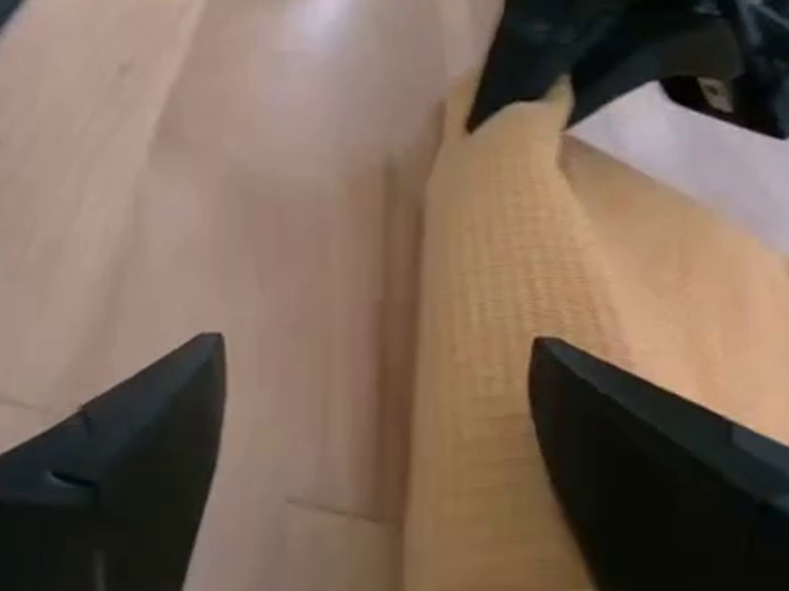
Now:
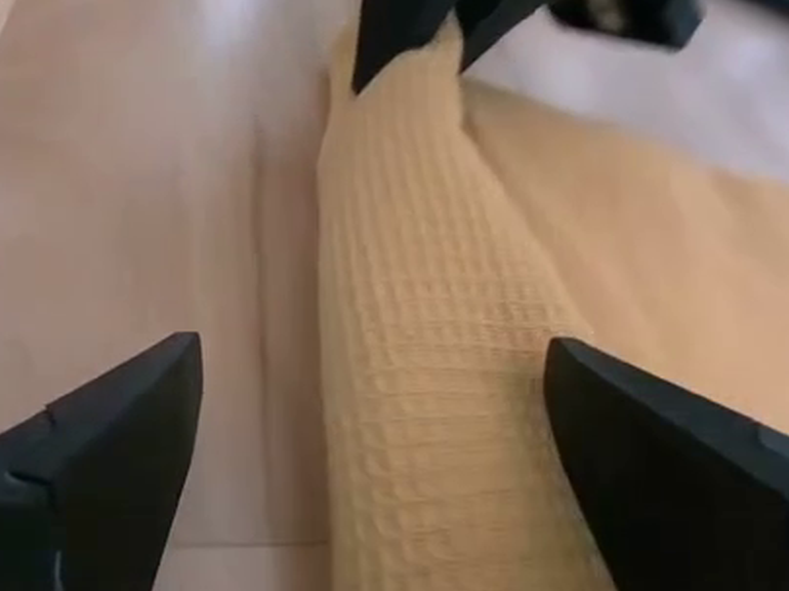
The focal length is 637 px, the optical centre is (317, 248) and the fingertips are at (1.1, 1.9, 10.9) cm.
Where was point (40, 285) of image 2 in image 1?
[222, 271]
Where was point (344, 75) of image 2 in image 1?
[459, 115]
